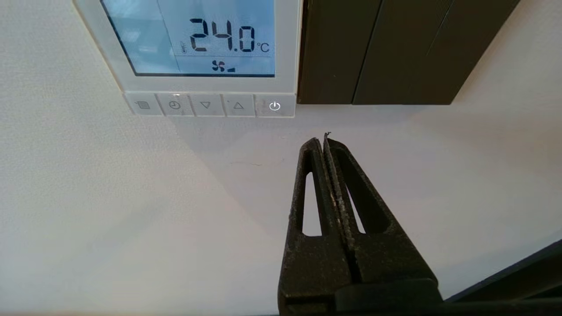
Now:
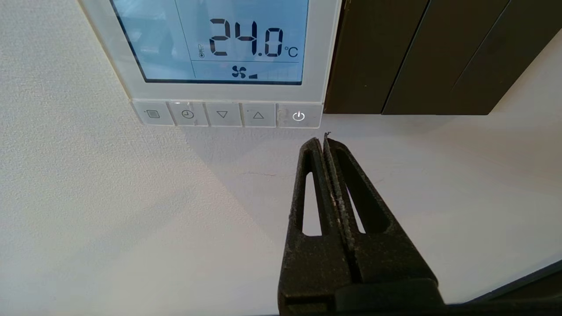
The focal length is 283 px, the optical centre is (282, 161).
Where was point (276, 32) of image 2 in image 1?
[248, 30]
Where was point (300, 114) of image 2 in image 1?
[276, 104]
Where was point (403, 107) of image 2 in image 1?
[371, 97]
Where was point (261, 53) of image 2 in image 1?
[237, 49]
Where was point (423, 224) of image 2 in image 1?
[405, 212]
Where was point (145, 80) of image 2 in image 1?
[135, 73]
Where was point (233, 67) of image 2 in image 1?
[213, 62]
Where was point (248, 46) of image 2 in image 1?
[225, 43]
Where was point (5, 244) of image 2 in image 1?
[9, 234]
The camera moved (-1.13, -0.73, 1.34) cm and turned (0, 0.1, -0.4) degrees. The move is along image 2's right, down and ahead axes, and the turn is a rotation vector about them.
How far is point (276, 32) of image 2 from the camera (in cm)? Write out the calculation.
Same point in image 1: (248, 30)
Lens distortion: small
With the camera's turn undone = (248, 30) rotated by (0, -0.1, 0.4) degrees = (248, 30)
Disparity in x = 248 − 276 = -28 px
Pixels from centre = 248 − 282 = -34 px
Depth = (focal length × move right − pixels from centre × move ahead) / disparity = (283 × (-1.13) − (-34) × 1.34) / (-28) = (-319.79 − (-45.56)) / (-28) = -274.23 / (-28) = 9.8 cm
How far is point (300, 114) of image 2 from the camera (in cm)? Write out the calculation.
Same point in image 1: (276, 104)
Lens distortion: small
With the camera's turn undone = (276, 104) rotated by (0, -0.1, 0.4) degrees = (276, 104)
Disparity in x = 276 − 300 = -24 px
Pixels from centre = 276 − 282 = -6 px
Depth = (focal length × move right − pixels from centre × move ahead) / disparity = (283 × (-1.13) − (-6) × 1.34) / (-24) = (-319.79 − (-8.04)) / (-24) = -311.75 / (-24) = 13.0 cm
